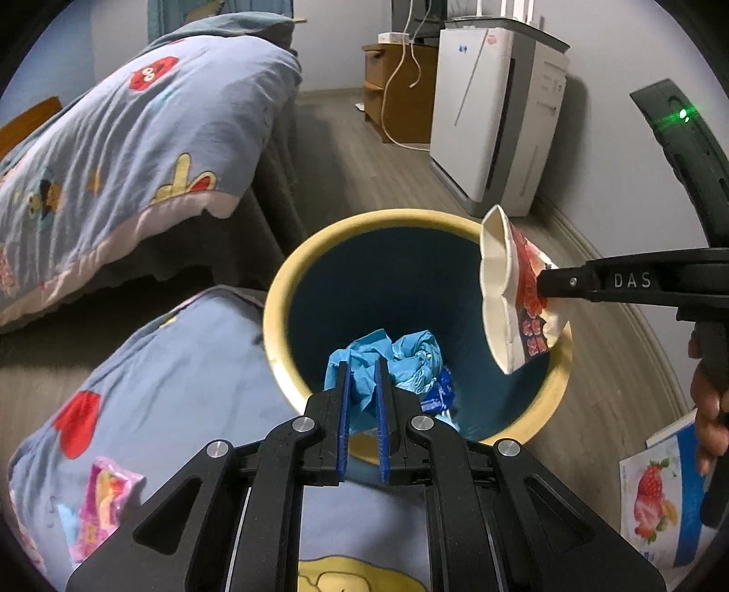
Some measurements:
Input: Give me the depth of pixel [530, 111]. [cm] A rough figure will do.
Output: The distance between the lens and pixel [530, 111] is 51 centimeters.
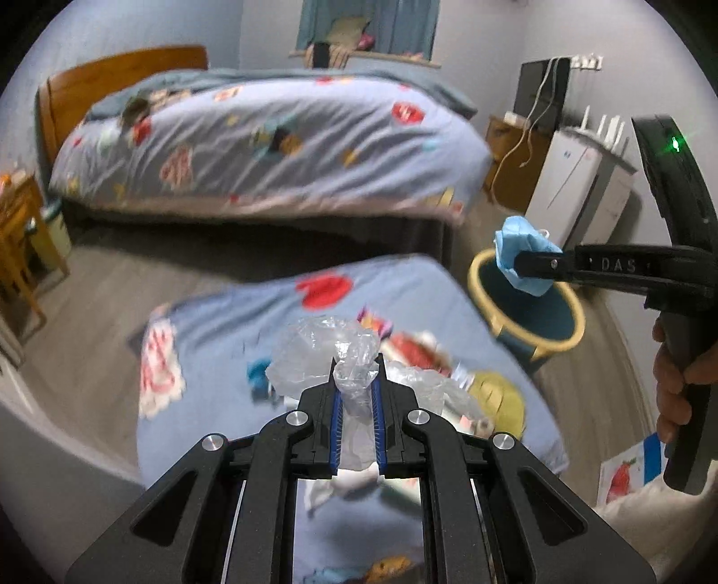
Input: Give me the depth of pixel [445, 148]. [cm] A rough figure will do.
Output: The distance between the lens and pixel [445, 148] is 47 centimeters.
